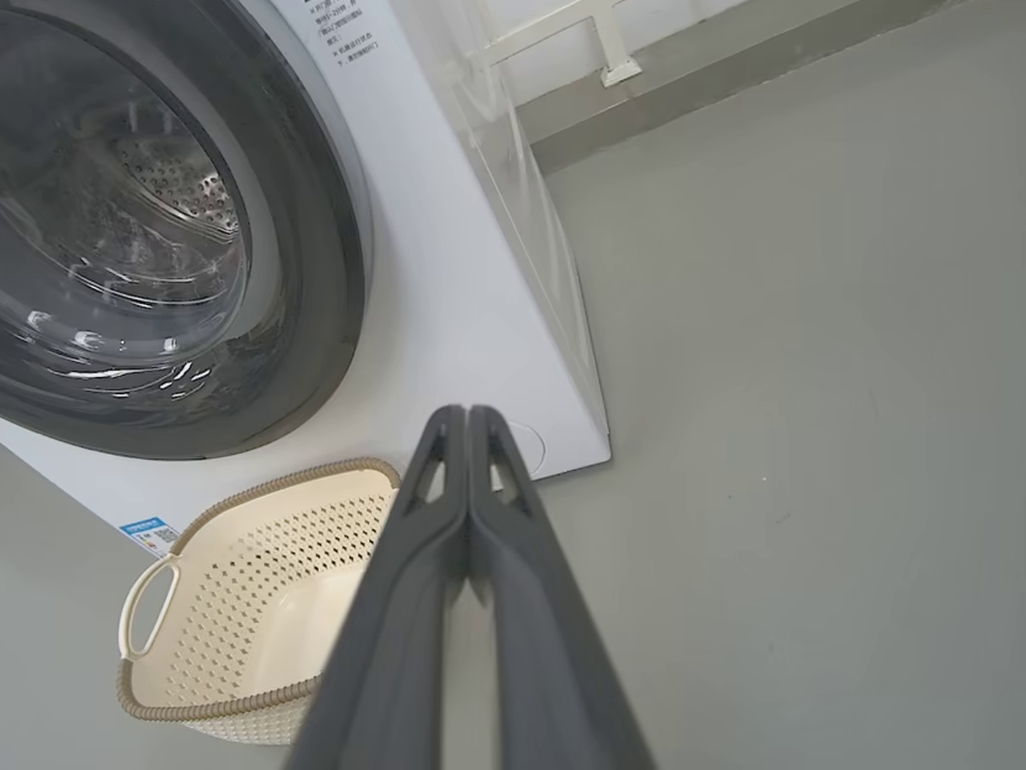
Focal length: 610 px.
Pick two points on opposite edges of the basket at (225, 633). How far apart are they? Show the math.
Actual span ≈ 23.0 cm
Edge pixels: (187, 725), (290, 476)
Span in the image = √((290 − 187)² + (725 − 476)²) = 269 px
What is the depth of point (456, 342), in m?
0.509
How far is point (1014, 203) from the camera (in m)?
0.598
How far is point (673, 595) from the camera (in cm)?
47.2
